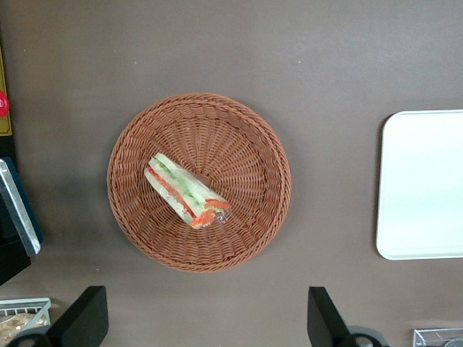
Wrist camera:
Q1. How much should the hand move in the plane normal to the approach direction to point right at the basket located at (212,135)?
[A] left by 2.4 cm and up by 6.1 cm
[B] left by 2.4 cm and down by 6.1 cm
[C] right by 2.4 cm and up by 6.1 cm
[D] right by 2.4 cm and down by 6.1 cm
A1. A

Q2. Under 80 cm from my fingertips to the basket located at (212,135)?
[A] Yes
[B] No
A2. A

